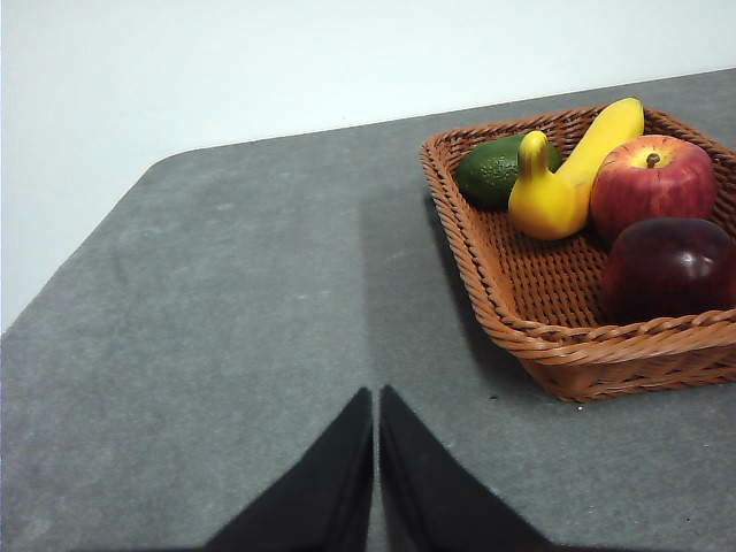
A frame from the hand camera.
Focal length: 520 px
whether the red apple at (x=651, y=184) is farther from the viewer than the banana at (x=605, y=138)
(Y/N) N
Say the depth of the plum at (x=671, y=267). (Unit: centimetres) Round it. 25 centimetres
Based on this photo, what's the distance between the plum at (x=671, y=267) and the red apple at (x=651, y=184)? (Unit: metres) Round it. 0.07 metres
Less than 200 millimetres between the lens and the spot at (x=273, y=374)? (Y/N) N
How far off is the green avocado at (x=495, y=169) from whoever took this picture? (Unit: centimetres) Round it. 41 centimetres
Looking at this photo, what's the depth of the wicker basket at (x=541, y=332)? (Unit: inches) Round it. 9 inches
